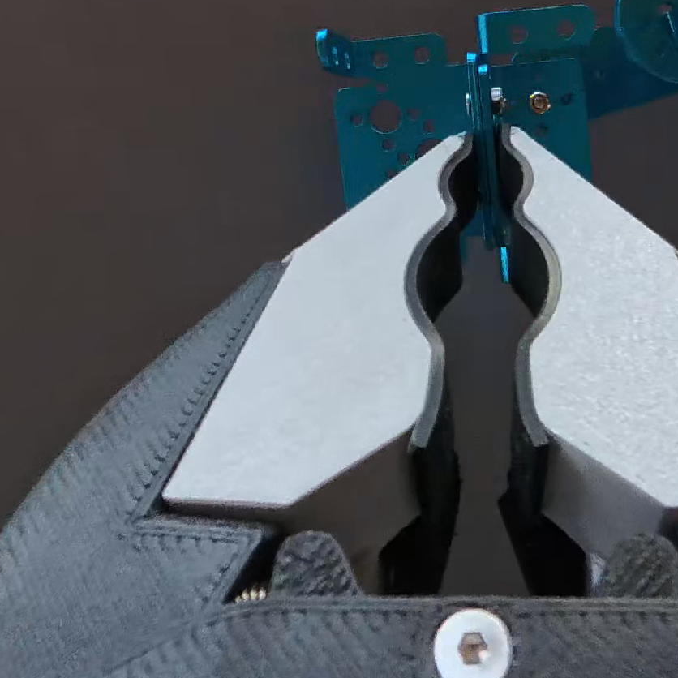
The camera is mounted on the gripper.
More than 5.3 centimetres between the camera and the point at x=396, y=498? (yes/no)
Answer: Yes
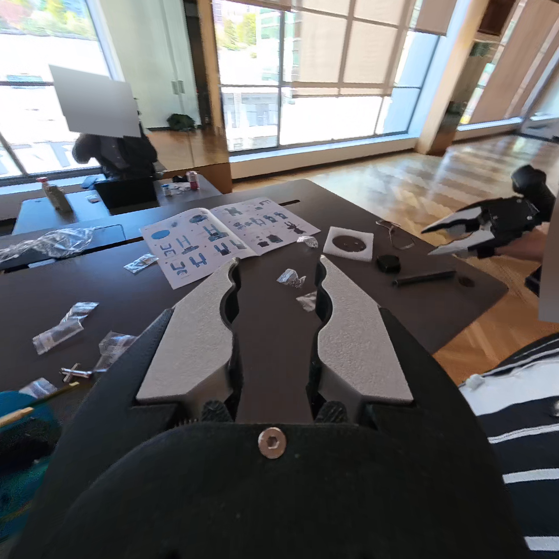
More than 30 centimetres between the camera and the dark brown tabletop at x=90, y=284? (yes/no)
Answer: Yes
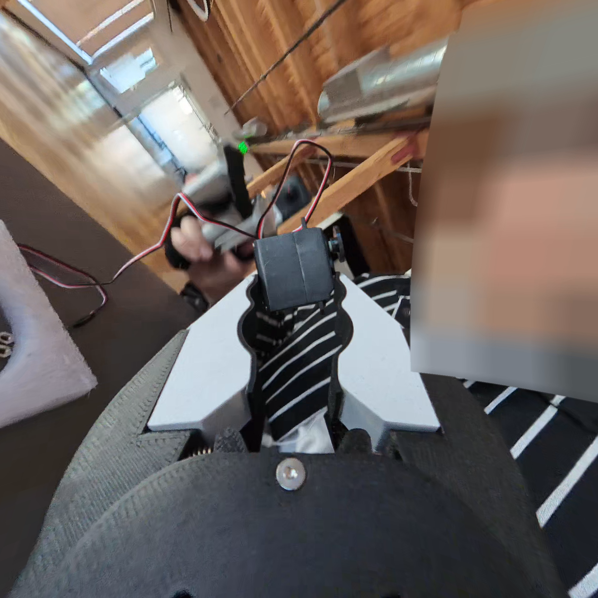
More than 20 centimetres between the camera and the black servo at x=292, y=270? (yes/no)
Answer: No
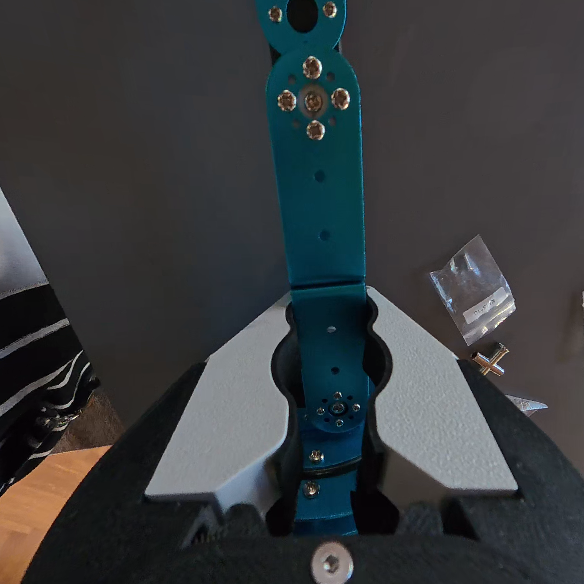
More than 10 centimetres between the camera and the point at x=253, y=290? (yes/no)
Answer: Yes
